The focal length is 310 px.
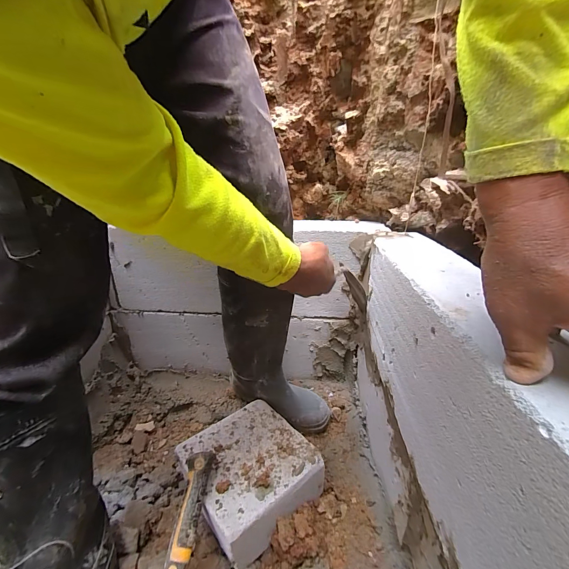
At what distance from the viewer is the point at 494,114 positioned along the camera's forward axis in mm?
188

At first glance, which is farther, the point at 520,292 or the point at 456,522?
the point at 456,522

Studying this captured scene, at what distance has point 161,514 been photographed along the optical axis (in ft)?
1.71

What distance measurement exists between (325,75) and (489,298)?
0.59 m

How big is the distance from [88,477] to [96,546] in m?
0.11

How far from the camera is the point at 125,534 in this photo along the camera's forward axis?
18.95 inches

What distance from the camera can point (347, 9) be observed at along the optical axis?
1.869 ft

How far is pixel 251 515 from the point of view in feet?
1.44

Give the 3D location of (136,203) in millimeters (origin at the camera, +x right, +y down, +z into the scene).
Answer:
(-113, -61, 238)

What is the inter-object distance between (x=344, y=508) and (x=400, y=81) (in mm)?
731

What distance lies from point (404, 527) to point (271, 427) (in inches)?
10.47

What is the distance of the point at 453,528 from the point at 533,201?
268 millimetres

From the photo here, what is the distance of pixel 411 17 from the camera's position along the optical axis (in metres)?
0.51

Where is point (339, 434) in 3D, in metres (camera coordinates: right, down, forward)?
(0.116, 0.318, 0.641)

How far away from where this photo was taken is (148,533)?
1.673 feet

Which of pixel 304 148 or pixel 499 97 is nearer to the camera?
pixel 499 97

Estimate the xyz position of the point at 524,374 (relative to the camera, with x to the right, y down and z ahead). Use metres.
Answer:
(0.148, 0.056, 0.189)

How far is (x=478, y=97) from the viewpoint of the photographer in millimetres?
198

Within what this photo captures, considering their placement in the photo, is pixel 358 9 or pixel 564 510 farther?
pixel 358 9

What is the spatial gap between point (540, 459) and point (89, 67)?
0.32 metres

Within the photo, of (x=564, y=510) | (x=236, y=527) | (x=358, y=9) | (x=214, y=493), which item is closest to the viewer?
(x=564, y=510)

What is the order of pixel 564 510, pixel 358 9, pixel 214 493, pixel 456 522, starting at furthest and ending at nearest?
1. pixel 358 9
2. pixel 214 493
3. pixel 456 522
4. pixel 564 510

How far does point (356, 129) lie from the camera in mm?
623
